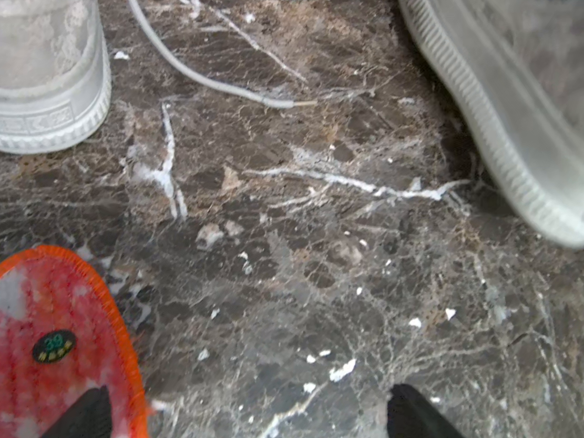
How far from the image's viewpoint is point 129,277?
0.175 meters

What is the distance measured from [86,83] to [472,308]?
10.41 inches

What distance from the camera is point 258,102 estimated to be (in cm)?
23.7

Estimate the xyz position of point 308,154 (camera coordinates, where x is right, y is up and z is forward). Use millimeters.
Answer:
(9, 41, 241)

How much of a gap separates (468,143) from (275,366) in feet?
0.748

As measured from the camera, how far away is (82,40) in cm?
14.9

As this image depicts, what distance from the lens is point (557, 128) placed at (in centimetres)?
23.2

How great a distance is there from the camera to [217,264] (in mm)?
195

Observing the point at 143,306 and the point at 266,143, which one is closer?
the point at 143,306

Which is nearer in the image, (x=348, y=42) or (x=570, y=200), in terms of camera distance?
(x=570, y=200)

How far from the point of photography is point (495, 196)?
0.977 feet

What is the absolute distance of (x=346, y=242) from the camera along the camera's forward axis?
23.2 cm

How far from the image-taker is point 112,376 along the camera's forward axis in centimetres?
15.2

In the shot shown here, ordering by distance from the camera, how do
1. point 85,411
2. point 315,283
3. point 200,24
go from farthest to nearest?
point 200,24
point 315,283
point 85,411

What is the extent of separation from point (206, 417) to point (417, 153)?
22.0cm

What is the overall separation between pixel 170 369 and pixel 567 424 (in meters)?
0.253

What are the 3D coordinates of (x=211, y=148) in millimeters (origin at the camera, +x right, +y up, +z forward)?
(-51, 42, 214)
